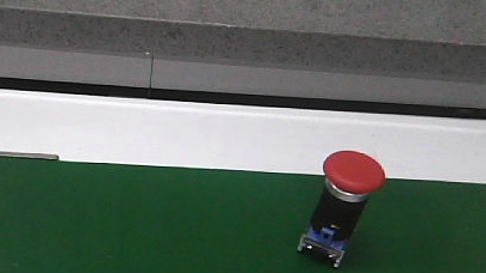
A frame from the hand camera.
**Looking at the red button at x=354, y=173, how wide is it? (in m)**
~0.036 m

